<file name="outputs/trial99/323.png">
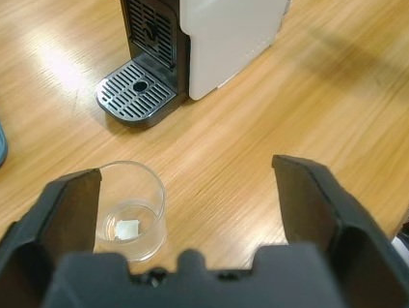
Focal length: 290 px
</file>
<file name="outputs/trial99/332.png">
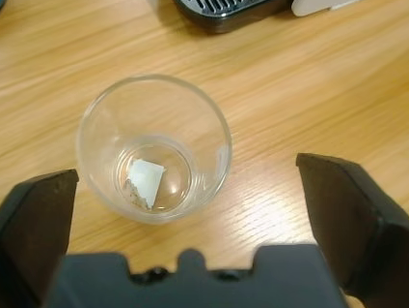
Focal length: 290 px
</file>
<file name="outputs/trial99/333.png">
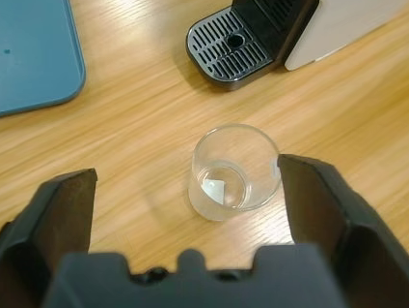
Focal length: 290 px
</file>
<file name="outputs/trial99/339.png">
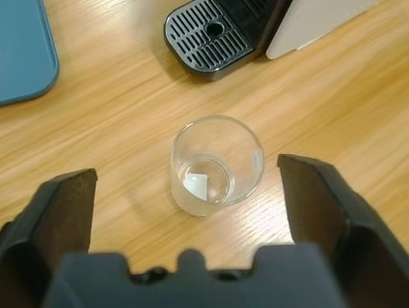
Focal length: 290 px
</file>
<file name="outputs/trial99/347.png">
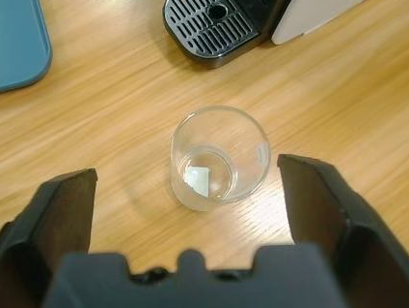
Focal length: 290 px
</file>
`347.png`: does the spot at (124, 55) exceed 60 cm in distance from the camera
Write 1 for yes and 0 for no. 0
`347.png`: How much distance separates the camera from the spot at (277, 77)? 32.6 cm.
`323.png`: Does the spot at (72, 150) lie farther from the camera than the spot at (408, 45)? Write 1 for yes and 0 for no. 0
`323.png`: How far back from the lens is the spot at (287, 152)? 35.4 cm.
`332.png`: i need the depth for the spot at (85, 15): 23.5 cm.
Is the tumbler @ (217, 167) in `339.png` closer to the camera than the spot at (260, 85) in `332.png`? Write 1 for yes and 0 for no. 0
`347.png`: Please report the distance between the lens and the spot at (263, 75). 32.4 cm.
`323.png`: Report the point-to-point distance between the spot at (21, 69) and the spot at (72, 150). 15.7 cm.
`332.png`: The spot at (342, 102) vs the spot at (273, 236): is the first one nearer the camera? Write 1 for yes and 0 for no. 0
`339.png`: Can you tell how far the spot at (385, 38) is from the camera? 39.3 cm.
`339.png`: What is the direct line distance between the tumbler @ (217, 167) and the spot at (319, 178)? 20.7 cm.
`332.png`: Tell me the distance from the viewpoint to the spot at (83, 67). 22.3 cm.
